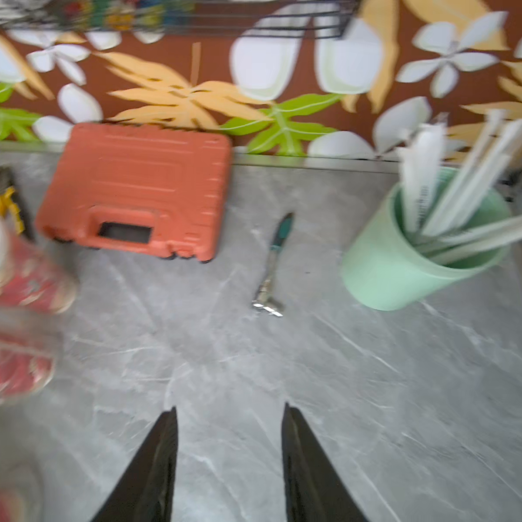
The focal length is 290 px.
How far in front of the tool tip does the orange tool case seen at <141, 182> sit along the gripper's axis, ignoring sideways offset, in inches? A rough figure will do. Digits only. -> 15
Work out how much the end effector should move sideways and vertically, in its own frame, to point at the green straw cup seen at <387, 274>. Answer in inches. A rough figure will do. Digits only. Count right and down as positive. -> (7, 3)
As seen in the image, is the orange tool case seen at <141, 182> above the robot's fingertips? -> yes
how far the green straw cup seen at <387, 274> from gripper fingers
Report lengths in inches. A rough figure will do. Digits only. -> 11
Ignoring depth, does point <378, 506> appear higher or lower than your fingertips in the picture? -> lower
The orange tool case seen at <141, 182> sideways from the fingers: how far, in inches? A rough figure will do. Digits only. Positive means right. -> -5
